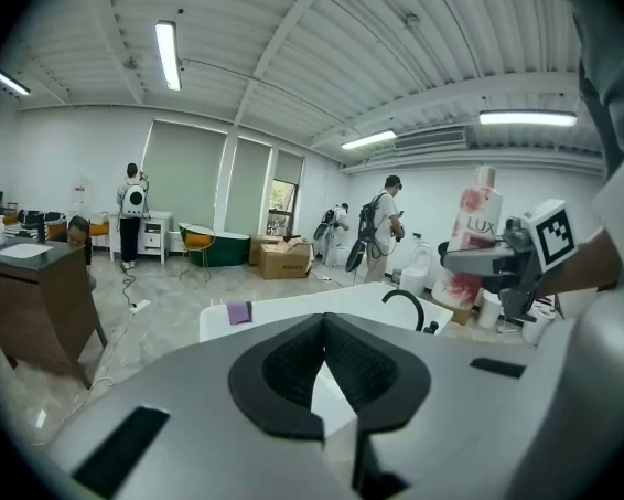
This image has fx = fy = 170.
Please compute the straight-line distance between the held bottle @ [474, 235] and the surface at [176, 298]. Tell me briefly.
Answer:
~2.28m
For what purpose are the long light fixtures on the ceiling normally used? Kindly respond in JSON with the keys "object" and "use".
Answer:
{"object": "ceiling light fixtures", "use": "illuminating the room"}
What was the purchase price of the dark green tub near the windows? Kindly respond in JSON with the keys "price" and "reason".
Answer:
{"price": null, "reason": "The purchase price cannot be determined from the photo."}
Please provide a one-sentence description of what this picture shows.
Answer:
The picture is a wide-angle view from a gripper-mounted camera in a bright room with a white ceiling, showing several people, some wearing backpacks, among furniture, cardboard boxes and tubs.
